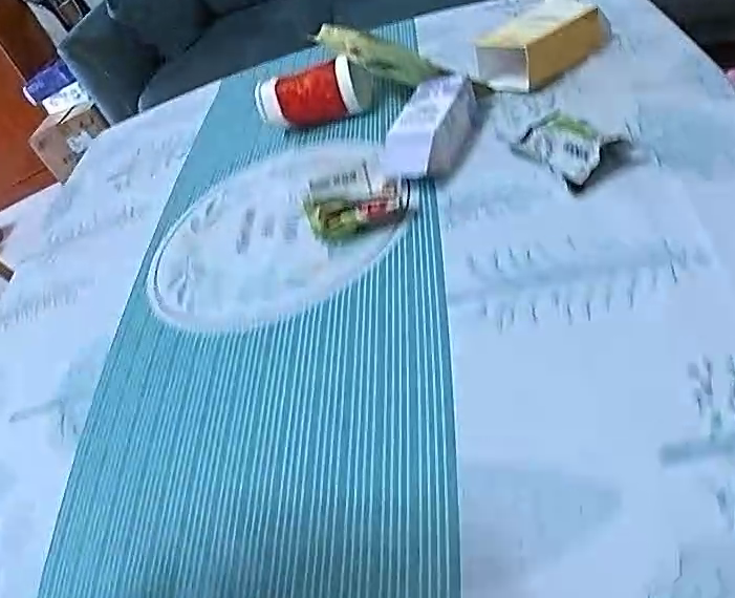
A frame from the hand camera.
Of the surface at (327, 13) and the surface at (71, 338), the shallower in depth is the surface at (71, 338).
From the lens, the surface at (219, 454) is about 36.3 centimetres away.
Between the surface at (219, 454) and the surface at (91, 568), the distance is 10.5 centimetres.
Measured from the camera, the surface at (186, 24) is 217.5 centimetres away.
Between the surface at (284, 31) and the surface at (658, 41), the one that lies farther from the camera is the surface at (284, 31).
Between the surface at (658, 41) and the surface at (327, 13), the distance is 161.1 centimetres.
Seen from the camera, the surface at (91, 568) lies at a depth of 33.3 centimetres.
